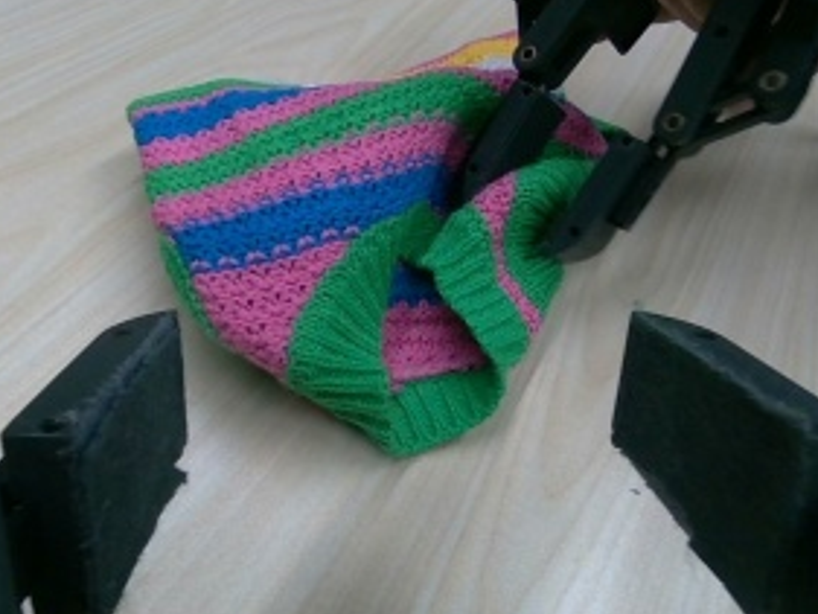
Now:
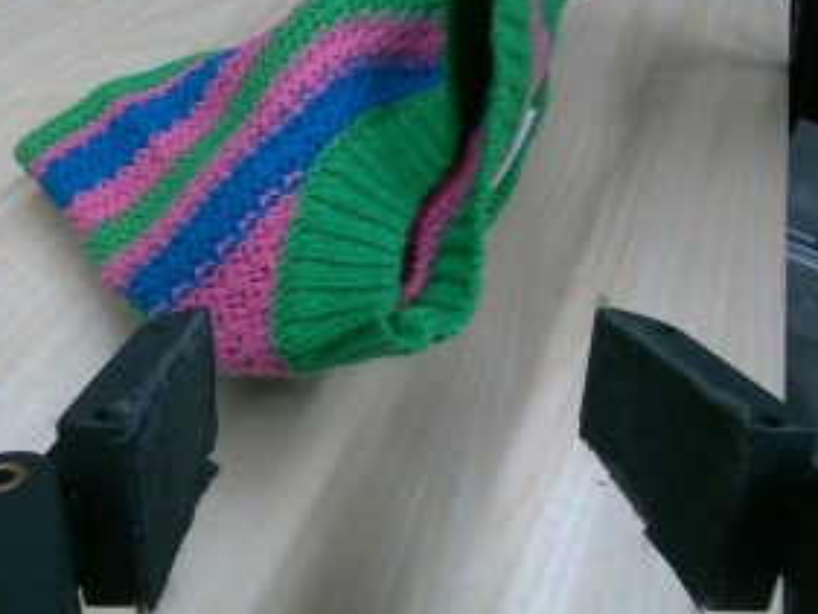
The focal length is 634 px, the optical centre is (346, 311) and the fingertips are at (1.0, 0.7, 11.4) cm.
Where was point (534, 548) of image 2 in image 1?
[567, 551]
